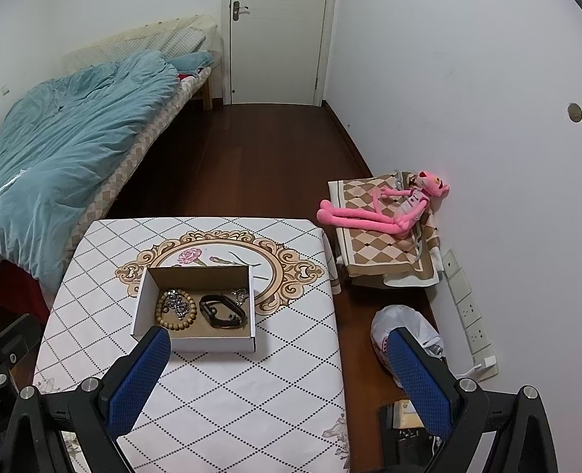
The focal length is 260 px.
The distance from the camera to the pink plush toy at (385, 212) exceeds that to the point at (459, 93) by 0.351 metres.
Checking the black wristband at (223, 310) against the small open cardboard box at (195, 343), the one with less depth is the small open cardboard box.
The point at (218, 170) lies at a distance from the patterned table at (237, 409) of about 1.365 metres.
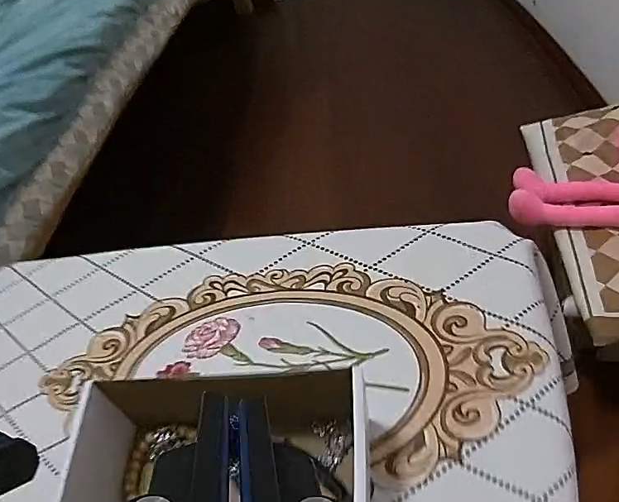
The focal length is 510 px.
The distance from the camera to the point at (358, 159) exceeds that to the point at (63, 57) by 0.531 metres.
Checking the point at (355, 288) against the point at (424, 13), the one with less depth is the point at (355, 288).
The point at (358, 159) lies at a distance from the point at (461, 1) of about 1.142 metres.
